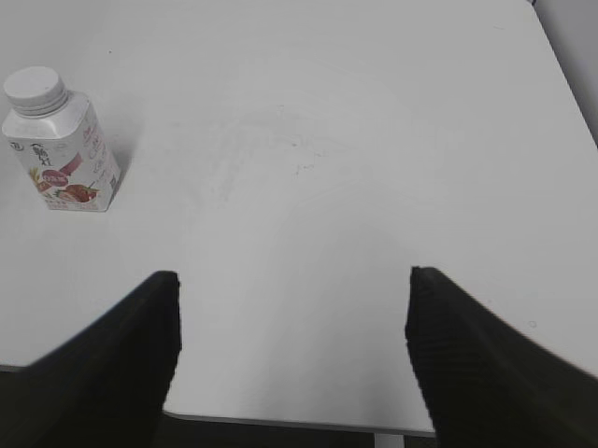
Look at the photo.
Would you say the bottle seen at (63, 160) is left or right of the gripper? Left
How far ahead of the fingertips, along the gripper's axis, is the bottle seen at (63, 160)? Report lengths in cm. 25.0 cm
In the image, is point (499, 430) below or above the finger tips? Below
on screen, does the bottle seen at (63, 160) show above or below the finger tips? Above
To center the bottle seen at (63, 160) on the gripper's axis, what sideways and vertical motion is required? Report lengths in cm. Left by 17.8 cm, down by 4.3 cm
